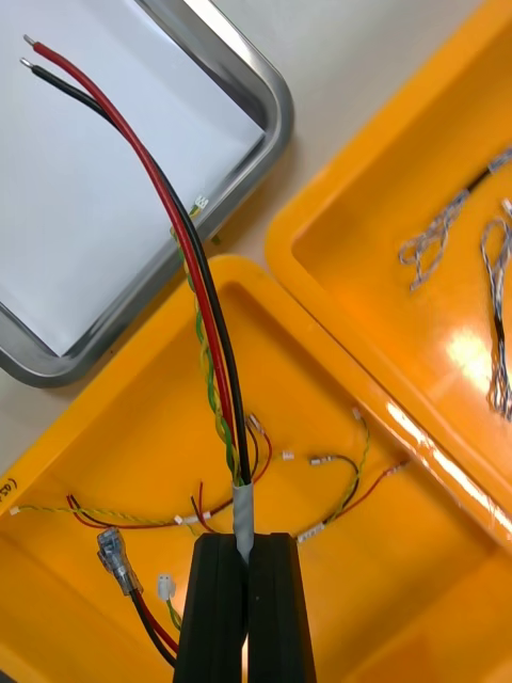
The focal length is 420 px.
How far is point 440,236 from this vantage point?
11.56 inches

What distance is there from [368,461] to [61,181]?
0.984ft

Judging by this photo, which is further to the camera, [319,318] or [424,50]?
[424,50]

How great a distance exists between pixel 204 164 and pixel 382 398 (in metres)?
0.191

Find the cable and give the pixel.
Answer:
[201, 280]

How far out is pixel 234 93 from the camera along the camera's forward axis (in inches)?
10.78

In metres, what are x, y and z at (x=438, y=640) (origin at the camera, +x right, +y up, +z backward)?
(0.148, -0.232, -0.322)

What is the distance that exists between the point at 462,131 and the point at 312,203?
141 mm

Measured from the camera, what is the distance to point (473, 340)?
0.308 meters

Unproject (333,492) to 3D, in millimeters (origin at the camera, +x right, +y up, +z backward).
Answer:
(67, -117, -326)

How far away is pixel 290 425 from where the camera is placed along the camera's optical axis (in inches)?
12.44

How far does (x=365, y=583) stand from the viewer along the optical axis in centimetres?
34.1

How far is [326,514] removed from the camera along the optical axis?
329mm

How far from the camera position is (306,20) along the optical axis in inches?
10.74

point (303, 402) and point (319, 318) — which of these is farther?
point (303, 402)

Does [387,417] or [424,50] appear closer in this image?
[387,417]

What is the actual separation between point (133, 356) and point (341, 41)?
0.806ft

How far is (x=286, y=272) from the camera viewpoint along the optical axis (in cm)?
23.5
